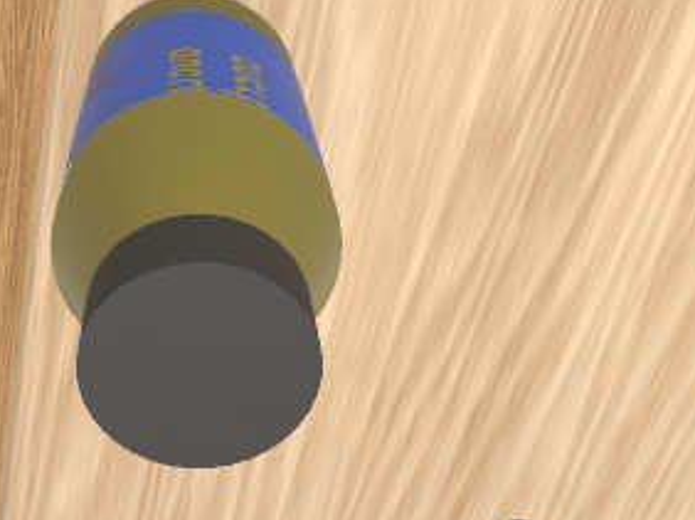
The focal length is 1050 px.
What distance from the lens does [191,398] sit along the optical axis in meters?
0.128

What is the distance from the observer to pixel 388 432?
0.262 meters

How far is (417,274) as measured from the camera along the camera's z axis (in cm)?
24.2

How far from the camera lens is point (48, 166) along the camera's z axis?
21.7 centimetres

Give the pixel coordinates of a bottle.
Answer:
[195,235]

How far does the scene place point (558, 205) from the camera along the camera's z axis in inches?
9.38
